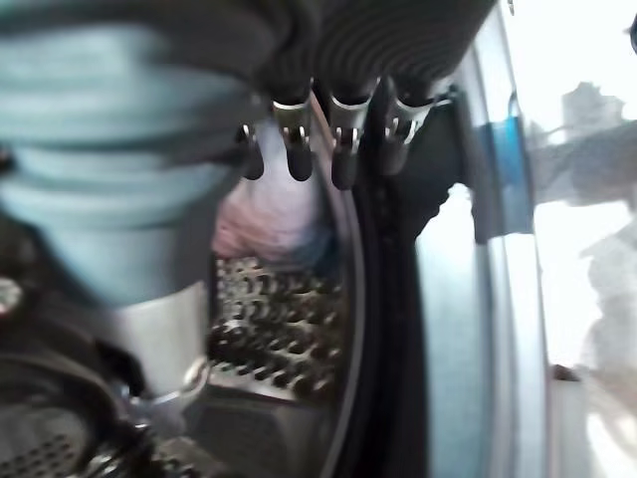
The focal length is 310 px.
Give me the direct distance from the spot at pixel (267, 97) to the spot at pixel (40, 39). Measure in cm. Approx. 4.7 cm.
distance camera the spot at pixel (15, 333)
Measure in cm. Approx. 26.5 cm.
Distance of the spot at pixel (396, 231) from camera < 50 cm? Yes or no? Yes.
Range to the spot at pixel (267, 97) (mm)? Approx. 82 mm.
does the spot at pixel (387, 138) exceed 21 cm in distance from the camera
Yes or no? No.
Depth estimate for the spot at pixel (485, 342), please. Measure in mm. Approx. 183 mm.
